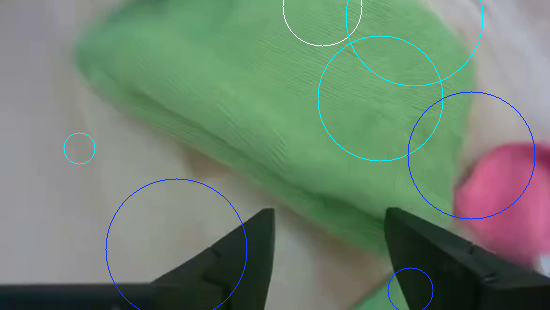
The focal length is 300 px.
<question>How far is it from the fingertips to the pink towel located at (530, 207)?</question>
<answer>Distance from the claw tips to the pink towel located at (530, 207) is estimated at 13.5cm.</answer>
